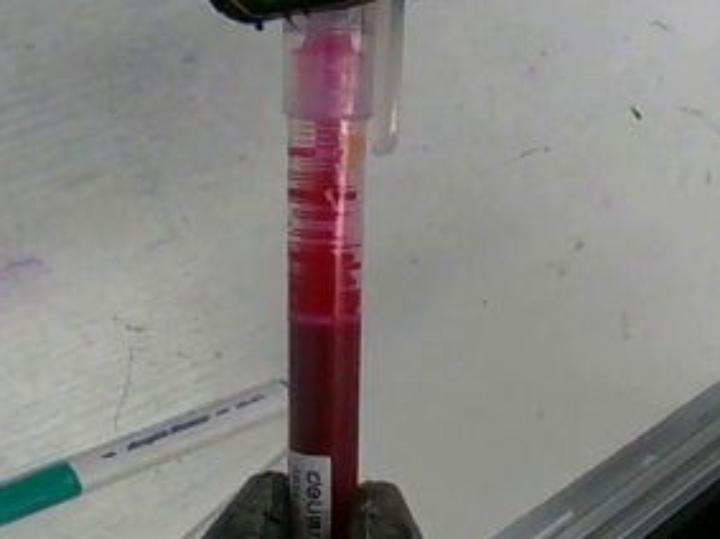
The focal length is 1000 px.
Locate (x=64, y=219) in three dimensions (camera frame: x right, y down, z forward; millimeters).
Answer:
(-98, -16, 336)

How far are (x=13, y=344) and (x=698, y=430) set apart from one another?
1.187 ft

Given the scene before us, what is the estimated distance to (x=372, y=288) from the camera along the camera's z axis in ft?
1.335

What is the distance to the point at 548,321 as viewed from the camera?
0.462 m

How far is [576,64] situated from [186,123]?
19.7cm

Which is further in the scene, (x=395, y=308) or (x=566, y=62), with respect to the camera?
(x=566, y=62)

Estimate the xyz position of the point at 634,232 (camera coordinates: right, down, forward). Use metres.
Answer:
(0.134, -0.017, 0.493)

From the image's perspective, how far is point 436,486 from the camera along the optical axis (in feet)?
1.400

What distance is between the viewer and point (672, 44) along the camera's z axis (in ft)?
1.659

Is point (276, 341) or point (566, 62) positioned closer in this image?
point (276, 341)

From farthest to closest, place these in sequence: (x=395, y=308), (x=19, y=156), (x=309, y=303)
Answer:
(x=395, y=308)
(x=19, y=156)
(x=309, y=303)

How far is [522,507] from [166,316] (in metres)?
0.199

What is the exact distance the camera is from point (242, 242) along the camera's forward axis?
37.4 centimetres

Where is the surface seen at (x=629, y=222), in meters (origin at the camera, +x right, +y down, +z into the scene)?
(0.131, -0.022, 0.491)

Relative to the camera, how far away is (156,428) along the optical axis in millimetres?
351

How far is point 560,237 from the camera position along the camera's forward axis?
465mm

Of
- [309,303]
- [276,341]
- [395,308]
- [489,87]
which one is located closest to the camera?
[309,303]

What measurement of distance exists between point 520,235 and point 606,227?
0.056 metres

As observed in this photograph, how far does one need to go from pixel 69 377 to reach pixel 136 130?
8.7cm

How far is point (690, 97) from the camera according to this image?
20.25 inches

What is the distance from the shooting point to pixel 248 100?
1.230 ft

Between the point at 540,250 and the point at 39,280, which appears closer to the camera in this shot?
the point at 39,280

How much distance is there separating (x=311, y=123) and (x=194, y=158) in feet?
0.810
